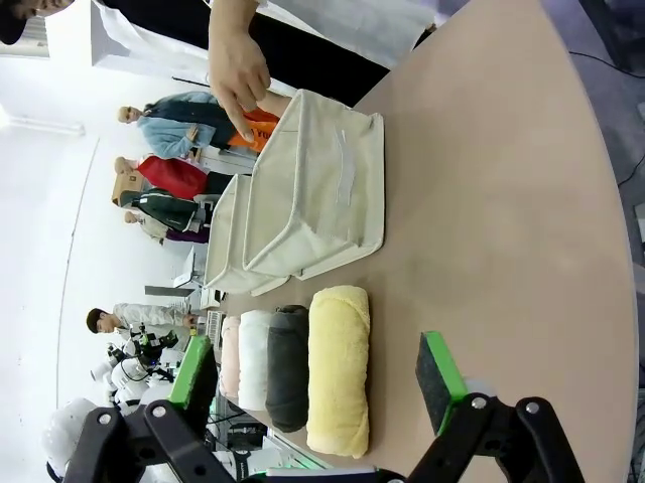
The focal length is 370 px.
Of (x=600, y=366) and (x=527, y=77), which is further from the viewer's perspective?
(x=527, y=77)

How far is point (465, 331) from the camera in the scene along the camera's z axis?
0.332 meters

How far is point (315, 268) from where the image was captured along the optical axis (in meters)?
0.623

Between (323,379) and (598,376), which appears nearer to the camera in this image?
(598,376)

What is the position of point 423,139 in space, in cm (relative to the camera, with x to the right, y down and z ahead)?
(12.7, -13.8, 43.7)

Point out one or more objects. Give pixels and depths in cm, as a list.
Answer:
- pale yellow towel (339, 368): 42.7 cm

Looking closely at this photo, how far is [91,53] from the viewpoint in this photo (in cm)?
247.7

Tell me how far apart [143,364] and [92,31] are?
280.2cm

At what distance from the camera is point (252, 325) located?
2.416ft

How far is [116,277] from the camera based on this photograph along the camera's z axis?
4.282m

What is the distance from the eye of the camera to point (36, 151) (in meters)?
3.902

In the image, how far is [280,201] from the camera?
0.721 m

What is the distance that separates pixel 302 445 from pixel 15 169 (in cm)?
542.7

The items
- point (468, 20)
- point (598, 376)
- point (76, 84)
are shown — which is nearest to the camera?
point (598, 376)

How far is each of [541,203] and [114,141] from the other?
204.05 inches

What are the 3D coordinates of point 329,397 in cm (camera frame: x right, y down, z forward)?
(0.7, 18.1, 41.9)

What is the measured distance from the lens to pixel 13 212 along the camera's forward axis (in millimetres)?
3615

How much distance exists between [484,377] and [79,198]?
5200 mm
